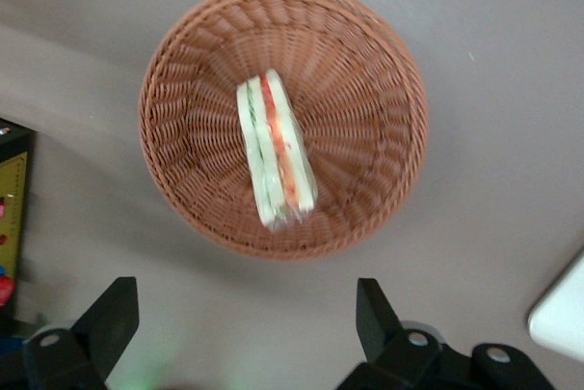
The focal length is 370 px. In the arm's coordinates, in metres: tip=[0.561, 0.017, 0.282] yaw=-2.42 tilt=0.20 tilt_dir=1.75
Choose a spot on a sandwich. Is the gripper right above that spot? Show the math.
Sandwich: pixel (280, 172)
Going straight down, the gripper lands at: (285, 151)
Offset right in the picture ≈ -0.003 m
Offset up in the picture ≈ -0.017 m
Picture right, in the arm's axes = (cos(yaw), sin(yaw)) = (cos(-2.42), sin(-2.42)) = (-0.751, -0.661)
Picture up, in the arm's axes = (-sin(yaw), cos(yaw)) = (0.661, -0.751)
Move = offset right * picture right + offset up * picture up = -0.003 * (-0.751, -0.661) + (-0.017) * (0.661, -0.751) = (-0.009, 0.015) m
New position = tip + move = (0.561, 0.017) + (-0.009, 0.015) = (0.552, 0.032) m
Distance to move = sqrt((-0.009)^2 + 0.015^2) = 0.017 m
Lined up (within 0.02 m)? 0.017 < 0.02, so yes
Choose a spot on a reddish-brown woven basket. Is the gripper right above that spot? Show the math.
Reddish-brown woven basket: pixel (347, 70)
Going straight down, the gripper lands at: (285, 151)
Offset right in the picture ≈ 0.060 m
Offset up in the picture ≈ 0.063 m
Picture right, in the arm's axes = (cos(yaw), sin(yaw)) = (cos(-2.42), sin(-2.42)) = (-0.751, -0.661)
Picture up, in the arm's axes = (-sin(yaw), cos(yaw)) = (0.661, -0.751)
Move = offset right * picture right + offset up * picture up = 0.060 * (-0.751, -0.661) + 0.063 * (0.661, -0.751) = (-0.003, -0.087) m
New position = tip + move = (0.561, 0.017) + (-0.003, -0.087) = (0.558, -0.070) m
Distance to move = sqrt((-0.003)^2 + (-0.087)^2) = 0.087 m
Lined up (within 0.02 m)? 0.087 >= 0.02, so no
